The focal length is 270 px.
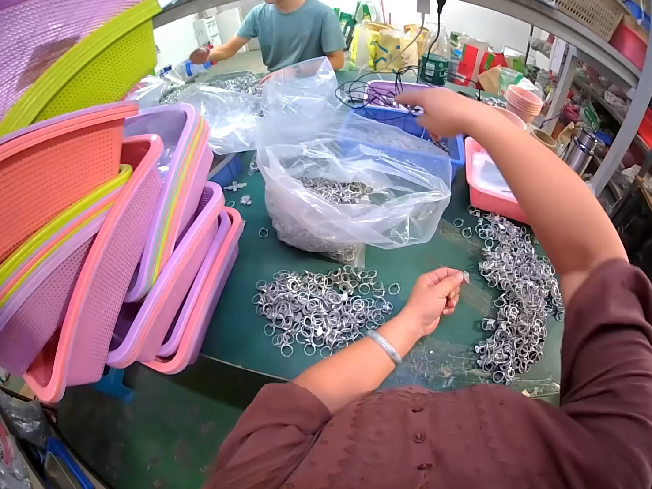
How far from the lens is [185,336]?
323 millimetres

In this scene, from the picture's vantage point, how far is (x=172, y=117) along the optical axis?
282mm

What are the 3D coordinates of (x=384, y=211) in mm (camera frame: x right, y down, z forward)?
(79, -45, 359)

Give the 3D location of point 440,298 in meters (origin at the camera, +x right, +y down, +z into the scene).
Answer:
(0.156, 0.073, 0.342)

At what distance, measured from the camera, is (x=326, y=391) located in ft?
1.013

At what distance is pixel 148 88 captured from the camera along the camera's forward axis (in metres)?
0.734

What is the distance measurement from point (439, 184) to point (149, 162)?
1.244ft

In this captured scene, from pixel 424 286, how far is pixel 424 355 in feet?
0.391

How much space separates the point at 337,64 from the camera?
1.000 meters

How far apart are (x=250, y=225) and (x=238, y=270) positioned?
113 millimetres

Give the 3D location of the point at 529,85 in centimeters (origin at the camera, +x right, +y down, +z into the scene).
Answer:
(145.8, -113.4, 126.0)

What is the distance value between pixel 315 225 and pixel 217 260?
0.167 m

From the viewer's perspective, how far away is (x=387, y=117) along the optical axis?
0.667m

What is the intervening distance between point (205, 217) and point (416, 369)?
0.378m

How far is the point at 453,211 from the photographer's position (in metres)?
0.538

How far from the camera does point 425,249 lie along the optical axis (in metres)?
0.501

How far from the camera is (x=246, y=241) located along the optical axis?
52.7 cm
